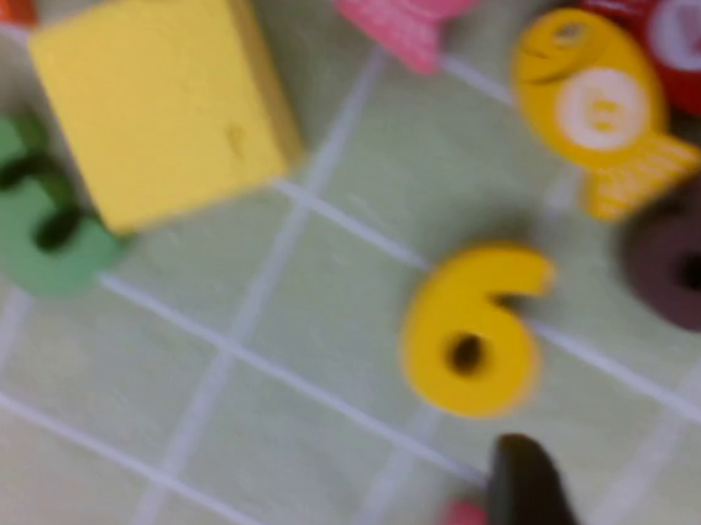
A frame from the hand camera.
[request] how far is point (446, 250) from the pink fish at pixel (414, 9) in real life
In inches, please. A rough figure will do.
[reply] approx. 2in
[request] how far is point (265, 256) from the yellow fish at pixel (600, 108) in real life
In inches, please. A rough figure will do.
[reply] approx. 3in
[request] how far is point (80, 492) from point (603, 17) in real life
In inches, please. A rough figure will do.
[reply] approx. 7in
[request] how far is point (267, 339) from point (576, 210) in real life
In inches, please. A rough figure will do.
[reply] approx. 3in
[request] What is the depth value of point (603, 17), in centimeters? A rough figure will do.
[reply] approx. 15cm
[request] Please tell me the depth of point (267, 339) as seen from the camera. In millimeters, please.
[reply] approx. 180mm
